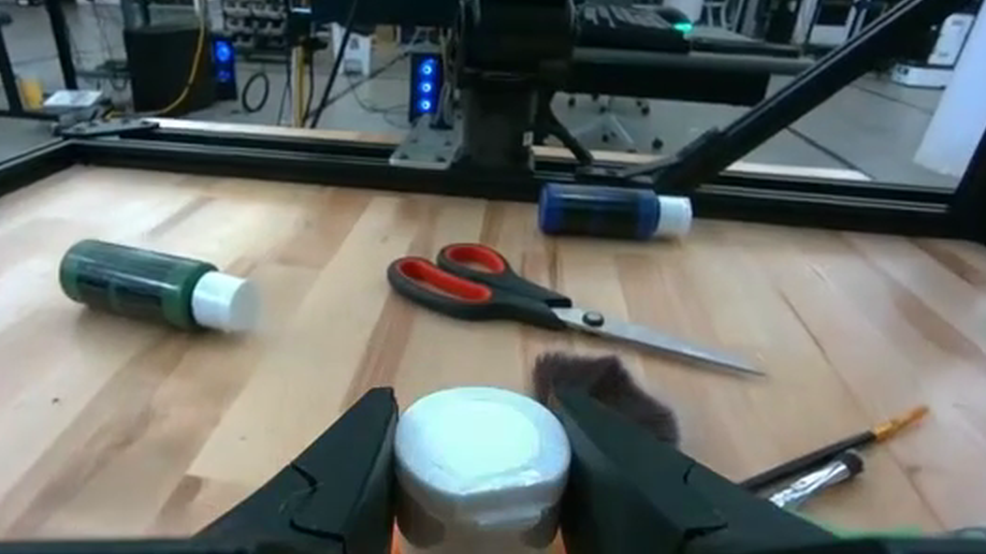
Measure the width of the green bottle located at (141, 283) from the image. Answer: 1.3 in
Can you tell me whether the red scissors located at (464, 287) or the green bottle located at (141, 283) is closer to the camera? Answer: The green bottle
Please estimate how far the green bottle located at (141, 283) lies from the red scissors located at (464, 287). Answer: 6.3 in
